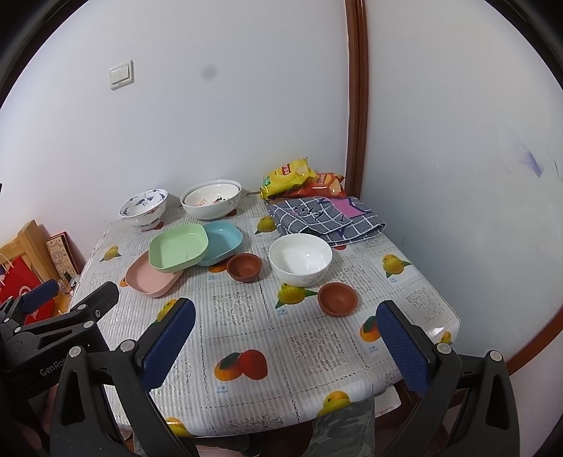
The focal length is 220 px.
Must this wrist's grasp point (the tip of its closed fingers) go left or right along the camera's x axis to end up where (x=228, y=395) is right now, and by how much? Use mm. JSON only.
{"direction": "left", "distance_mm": 85}

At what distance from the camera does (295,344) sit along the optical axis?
0.322m

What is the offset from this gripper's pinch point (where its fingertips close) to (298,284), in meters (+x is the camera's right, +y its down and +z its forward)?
(0.023, 0.047, 0.264)

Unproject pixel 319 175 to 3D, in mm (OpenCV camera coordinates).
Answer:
(112, -215, 705)

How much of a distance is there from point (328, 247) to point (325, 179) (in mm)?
330

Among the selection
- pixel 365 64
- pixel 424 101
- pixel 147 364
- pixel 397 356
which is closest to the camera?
pixel 147 364

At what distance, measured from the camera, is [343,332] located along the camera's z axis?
33.6 cm

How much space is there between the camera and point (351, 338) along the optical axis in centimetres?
32.6

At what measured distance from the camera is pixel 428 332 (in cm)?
31.1

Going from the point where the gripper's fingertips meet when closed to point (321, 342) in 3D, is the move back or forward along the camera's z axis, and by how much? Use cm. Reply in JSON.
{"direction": "forward", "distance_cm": 19.4}

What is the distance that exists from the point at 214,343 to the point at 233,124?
0.638 metres

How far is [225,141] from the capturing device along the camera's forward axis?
0.654 m

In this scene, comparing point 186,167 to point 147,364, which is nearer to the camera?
point 147,364

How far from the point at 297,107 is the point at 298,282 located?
595mm

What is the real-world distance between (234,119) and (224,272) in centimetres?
49.6

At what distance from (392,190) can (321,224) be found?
0.312 metres

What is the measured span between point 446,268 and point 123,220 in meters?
1.077

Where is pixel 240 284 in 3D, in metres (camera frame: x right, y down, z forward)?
(-0.094, 0.091, 0.431)

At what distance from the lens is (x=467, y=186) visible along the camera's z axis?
36.3cm

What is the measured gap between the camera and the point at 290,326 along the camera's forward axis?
35.0cm

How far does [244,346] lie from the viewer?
32.0cm

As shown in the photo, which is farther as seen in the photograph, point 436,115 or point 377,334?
point 436,115

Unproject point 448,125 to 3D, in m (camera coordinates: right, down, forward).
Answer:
(0.397, -0.278, 0.363)

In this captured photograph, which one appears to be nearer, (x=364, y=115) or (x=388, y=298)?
(x=388, y=298)

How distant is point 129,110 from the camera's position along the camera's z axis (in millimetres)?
481

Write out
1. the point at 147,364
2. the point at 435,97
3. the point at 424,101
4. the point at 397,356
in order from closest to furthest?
the point at 147,364 → the point at 397,356 → the point at 435,97 → the point at 424,101

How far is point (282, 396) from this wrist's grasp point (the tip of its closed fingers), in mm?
225
